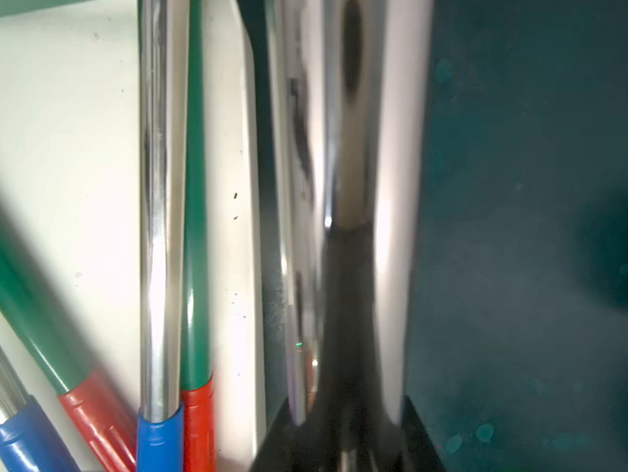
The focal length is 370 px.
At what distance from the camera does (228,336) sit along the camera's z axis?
27.5cm

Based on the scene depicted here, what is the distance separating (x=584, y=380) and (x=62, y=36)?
17.63 inches

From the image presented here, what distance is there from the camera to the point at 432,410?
0.309 metres

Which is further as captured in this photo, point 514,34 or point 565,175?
point 565,175

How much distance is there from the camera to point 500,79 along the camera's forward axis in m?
0.236

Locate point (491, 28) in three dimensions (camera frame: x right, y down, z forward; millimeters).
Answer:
(116, -127, 226)

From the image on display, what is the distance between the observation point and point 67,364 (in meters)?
0.256

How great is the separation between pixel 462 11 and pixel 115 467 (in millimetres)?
371

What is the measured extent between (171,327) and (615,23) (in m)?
0.341

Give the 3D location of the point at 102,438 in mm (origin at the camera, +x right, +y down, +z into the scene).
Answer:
(-144, 128, 268)

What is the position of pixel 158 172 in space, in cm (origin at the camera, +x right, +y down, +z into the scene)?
(-8.1, -3.2, 19.6)

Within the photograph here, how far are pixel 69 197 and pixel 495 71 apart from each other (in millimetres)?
291

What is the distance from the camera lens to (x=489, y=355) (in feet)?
0.971

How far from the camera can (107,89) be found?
0.226 m

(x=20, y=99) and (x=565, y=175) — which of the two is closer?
(x=20, y=99)

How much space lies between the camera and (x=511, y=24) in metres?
0.226

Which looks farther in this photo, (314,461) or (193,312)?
(193,312)

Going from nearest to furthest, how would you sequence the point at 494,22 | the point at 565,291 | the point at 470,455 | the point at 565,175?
the point at 494,22 → the point at 565,175 → the point at 565,291 → the point at 470,455

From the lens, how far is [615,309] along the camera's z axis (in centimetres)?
28.8

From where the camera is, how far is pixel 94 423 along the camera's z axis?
0.265 m

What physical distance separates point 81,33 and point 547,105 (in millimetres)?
301

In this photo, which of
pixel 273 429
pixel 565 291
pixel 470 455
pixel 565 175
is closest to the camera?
pixel 273 429

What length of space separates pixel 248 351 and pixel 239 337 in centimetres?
1.2
